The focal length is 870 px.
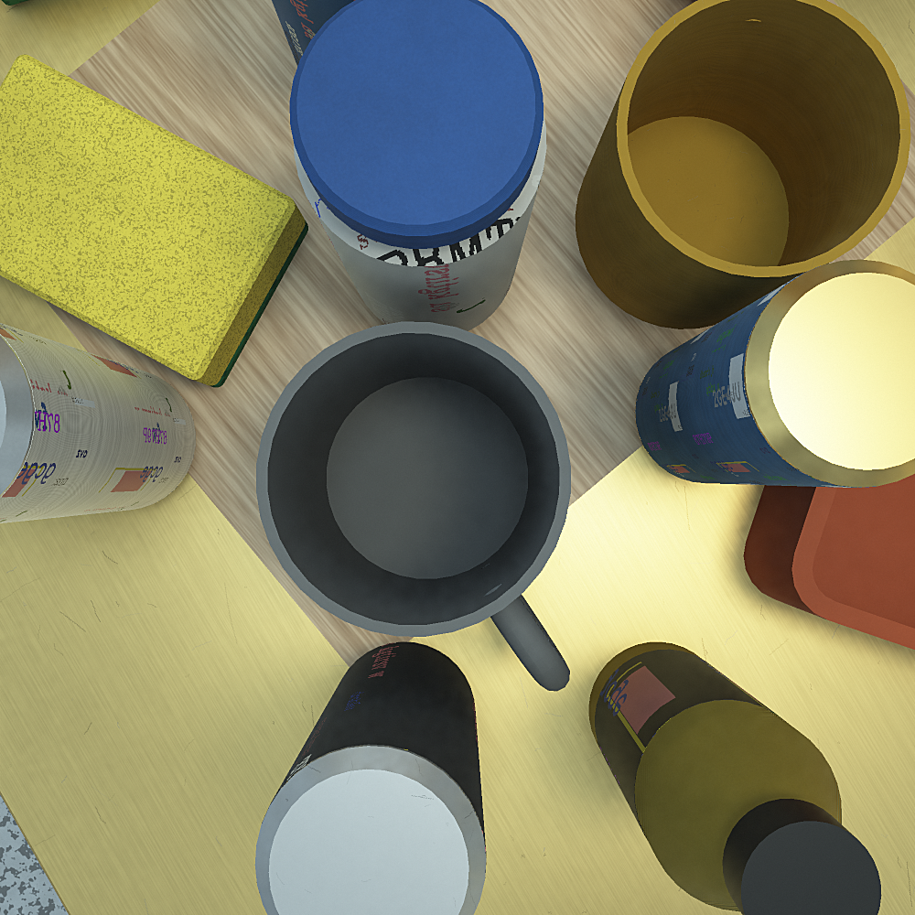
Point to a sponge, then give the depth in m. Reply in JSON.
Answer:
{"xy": [135, 224], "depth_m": 0.303}

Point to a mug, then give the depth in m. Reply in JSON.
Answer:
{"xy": [418, 486], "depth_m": 0.327}

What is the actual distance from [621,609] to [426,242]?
7.17 inches

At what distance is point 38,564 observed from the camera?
0.331 meters

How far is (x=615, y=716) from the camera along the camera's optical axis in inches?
11.20

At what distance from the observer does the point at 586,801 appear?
0.329 m

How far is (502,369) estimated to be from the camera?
236 millimetres

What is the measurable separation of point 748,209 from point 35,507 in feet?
0.870

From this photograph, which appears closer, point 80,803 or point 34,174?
point 34,174

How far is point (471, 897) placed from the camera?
0.197 metres

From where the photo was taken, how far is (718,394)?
223 mm

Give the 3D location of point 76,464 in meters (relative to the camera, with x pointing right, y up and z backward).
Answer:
(-0.101, -0.002, -0.230)

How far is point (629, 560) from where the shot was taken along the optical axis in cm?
33.1

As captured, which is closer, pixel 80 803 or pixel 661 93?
pixel 661 93

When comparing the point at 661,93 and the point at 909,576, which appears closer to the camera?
the point at 661,93

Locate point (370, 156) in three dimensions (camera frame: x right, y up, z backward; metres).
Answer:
(-0.019, 0.067, -0.194)

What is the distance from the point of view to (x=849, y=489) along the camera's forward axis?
329 millimetres

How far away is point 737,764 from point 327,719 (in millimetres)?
109

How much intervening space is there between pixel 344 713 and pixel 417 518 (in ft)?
0.340
